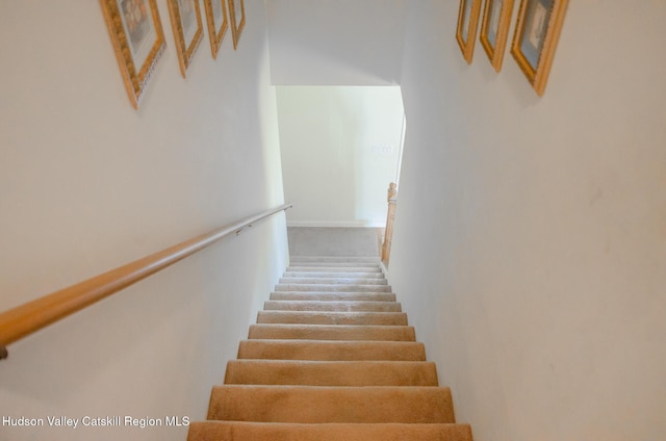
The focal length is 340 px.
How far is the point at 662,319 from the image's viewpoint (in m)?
0.53

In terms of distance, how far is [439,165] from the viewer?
1925mm

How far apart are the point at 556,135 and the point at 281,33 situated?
318 centimetres

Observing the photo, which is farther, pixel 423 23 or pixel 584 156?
pixel 423 23

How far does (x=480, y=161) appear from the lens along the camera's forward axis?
1.31 meters

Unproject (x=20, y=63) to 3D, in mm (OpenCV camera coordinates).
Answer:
(-547, -274, 597)

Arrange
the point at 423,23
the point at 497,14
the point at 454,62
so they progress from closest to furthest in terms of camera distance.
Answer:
the point at 497,14
the point at 454,62
the point at 423,23

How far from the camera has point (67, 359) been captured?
702mm

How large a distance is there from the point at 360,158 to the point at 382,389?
194 inches

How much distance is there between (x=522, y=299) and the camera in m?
0.94

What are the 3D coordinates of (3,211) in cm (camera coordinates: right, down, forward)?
(-55, -1, 57)

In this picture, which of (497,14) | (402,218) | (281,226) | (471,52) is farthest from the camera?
(281,226)

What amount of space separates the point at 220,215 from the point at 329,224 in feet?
16.7

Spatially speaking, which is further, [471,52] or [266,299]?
[266,299]

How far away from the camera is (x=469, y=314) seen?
4.49 ft

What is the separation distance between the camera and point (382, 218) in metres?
6.72

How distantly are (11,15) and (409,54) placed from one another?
9.95ft

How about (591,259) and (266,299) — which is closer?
(591,259)

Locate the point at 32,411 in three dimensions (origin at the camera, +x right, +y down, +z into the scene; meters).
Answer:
(-0.55, 0.35, 0.62)

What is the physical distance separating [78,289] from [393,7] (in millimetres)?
3528

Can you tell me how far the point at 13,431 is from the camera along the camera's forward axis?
1.93 ft

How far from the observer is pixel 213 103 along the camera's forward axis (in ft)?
5.43

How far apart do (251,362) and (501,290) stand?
1.32 meters
